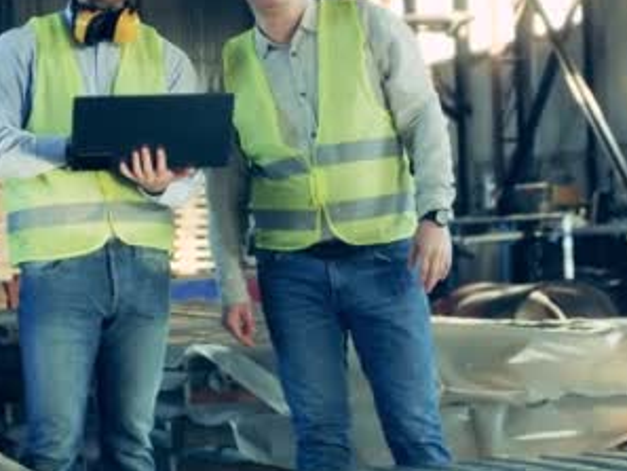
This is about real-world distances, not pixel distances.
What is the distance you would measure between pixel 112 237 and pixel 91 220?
0.06 meters

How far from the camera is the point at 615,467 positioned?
3.03 m

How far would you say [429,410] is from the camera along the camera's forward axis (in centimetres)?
424

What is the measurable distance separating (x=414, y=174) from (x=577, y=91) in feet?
47.5

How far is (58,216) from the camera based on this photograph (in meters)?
4.25

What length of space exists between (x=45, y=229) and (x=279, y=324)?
58 cm

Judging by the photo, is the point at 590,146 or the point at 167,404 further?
the point at 590,146

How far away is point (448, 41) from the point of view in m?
23.7

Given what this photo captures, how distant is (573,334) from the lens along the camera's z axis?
5.24 meters

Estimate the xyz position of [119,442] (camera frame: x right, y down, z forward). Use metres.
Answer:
(-0.45, 0.48, 4.27)

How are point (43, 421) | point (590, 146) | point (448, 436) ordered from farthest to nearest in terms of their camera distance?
point (590, 146)
point (448, 436)
point (43, 421)

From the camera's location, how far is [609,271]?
1770 cm

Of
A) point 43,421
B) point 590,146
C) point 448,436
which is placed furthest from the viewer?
point 590,146

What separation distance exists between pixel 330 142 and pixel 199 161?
0.40 meters

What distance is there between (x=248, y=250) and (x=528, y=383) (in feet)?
3.27

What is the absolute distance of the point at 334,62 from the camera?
4319 millimetres

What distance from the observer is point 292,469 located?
493 cm

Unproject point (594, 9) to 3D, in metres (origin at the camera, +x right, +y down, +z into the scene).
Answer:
(2.95, -2.38, 19.26)

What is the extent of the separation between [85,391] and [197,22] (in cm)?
2451

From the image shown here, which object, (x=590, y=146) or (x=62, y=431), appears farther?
(x=590, y=146)

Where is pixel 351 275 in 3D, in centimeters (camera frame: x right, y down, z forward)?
(9, 9, 424)

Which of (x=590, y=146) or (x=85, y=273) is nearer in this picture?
(x=85, y=273)

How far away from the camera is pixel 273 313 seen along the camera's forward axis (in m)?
4.30
